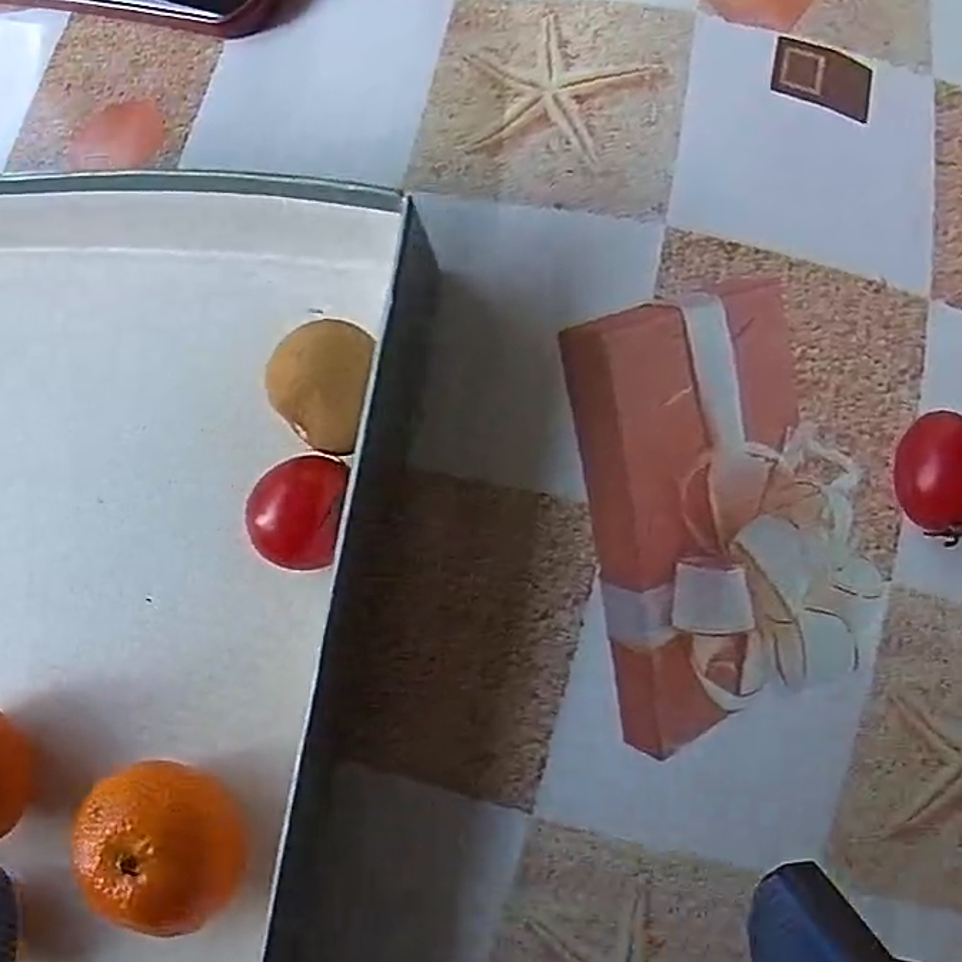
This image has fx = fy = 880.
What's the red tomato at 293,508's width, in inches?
I'd say 0.7 inches.
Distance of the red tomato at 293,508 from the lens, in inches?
Around 6.6 inches.
